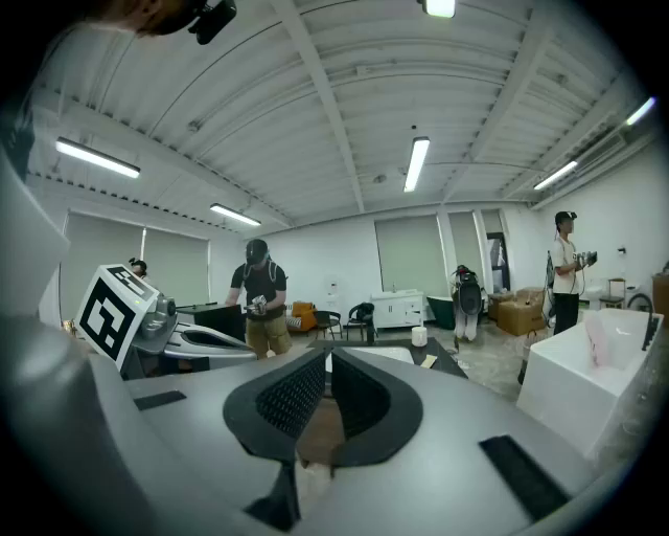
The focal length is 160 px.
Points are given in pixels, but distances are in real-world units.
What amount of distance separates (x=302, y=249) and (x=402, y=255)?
2.455 m

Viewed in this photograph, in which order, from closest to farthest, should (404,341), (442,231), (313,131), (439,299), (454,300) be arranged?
(404,341), (313,131), (454,300), (439,299), (442,231)

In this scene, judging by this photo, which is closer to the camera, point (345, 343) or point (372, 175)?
point (345, 343)

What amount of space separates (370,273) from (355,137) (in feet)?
8.733

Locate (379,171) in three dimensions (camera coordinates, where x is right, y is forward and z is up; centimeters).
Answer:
(77.2, 231.3, 161.7)

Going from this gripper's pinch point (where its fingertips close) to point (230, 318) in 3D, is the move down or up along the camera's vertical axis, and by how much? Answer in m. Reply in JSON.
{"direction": "down", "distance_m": 0.269}

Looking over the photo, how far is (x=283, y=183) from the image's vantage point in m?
2.404

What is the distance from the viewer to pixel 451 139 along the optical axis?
1512mm

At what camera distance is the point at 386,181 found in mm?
2633

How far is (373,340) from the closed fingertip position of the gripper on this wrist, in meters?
0.939

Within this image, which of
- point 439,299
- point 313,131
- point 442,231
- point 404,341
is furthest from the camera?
point 442,231

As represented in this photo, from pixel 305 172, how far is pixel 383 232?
2257mm

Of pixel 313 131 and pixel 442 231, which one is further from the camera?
pixel 442 231

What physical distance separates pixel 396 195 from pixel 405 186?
3.127ft

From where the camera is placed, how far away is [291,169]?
207.6 cm

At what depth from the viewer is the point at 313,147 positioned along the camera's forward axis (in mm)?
1706

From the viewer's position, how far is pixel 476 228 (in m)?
3.042

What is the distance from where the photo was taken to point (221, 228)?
12.621 feet

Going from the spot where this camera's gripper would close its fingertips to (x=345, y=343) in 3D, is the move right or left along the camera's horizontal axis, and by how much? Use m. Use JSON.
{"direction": "right", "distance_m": 0.089}

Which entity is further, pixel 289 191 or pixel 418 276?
pixel 418 276

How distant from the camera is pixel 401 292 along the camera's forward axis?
3203mm

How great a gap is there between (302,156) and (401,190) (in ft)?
7.017

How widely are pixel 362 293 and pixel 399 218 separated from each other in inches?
79.46

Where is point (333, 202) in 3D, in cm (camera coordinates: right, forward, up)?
(2.1, 332.6, 146.8)

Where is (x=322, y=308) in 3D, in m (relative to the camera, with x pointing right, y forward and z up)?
(-0.254, 3.759, -0.934)

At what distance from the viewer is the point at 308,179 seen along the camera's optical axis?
2392mm

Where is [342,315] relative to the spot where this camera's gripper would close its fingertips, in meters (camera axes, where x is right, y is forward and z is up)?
(0.224, 3.507, -1.021)
